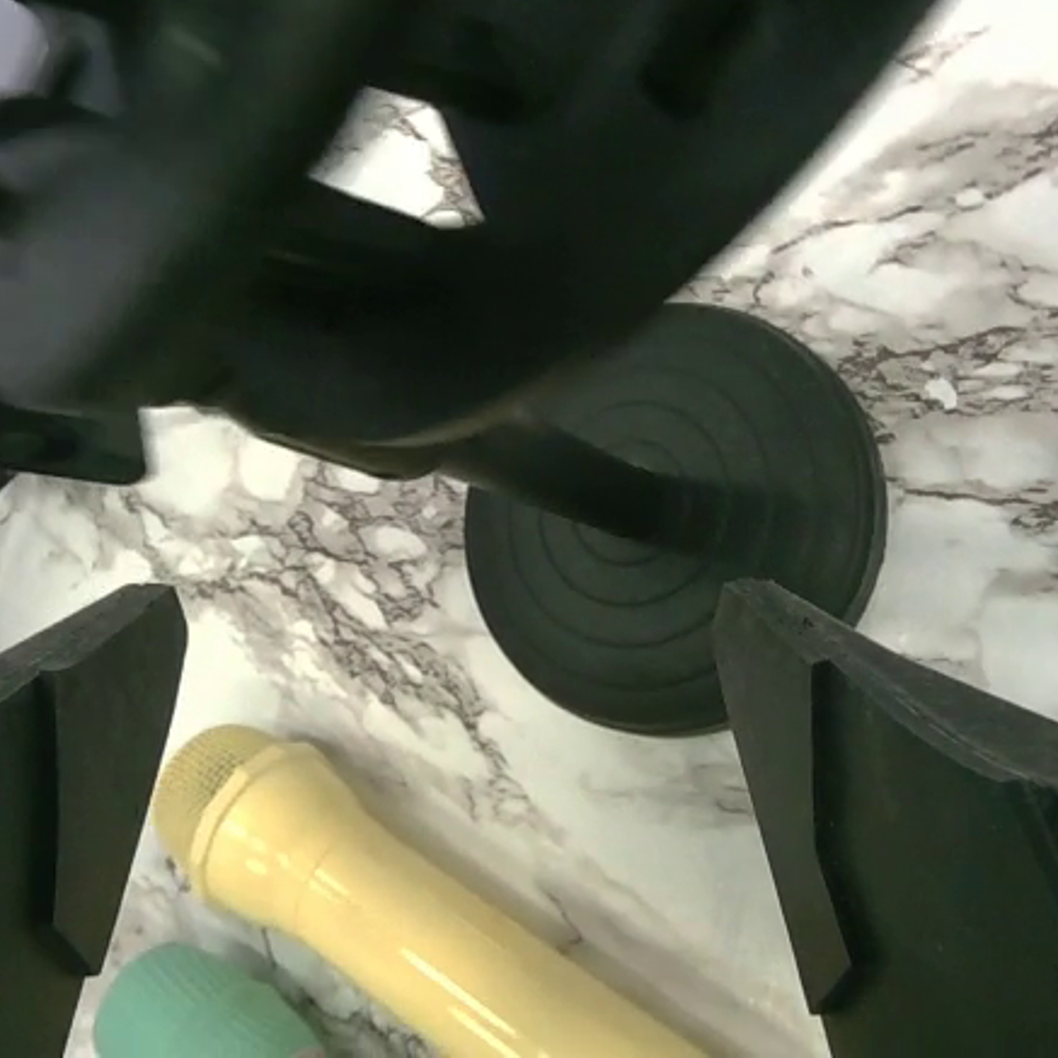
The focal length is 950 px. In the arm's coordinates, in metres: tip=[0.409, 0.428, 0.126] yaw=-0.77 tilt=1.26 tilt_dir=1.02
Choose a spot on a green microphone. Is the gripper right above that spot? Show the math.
Green microphone: pixel (180, 1003)
Where the gripper would land: (683, 666)
Offset right in the image ≈ -0.146 m
Offset up in the image ≈ -0.082 m
Image right, in the arm's axes = (cos(yaw), sin(yaw)) = (cos(-0.77), sin(-0.77)) = (0.718, -0.696)
Image up, in the arm's axes = (-sin(yaw), cos(yaw)) = (0.696, 0.718)
Move = offset right * image right + offset up * image up = -0.146 * (0.718, -0.696) + (-0.082) * (0.696, 0.718) = (-0.162, 0.043) m
New position = tip + move = (0.409, 0.428) + (-0.162, 0.043) = (0.247, 0.471) m
Length of the move = sqrt((-0.162)^2 + 0.043^2) = 0.168 m
Lined up (within 0.02 m)? 0.168 >= 0.02, so no
